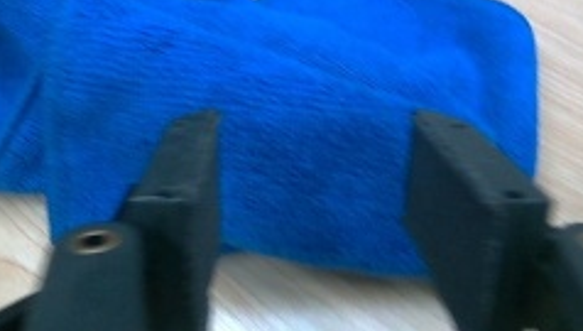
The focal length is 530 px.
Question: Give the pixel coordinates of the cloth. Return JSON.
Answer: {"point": [278, 91]}

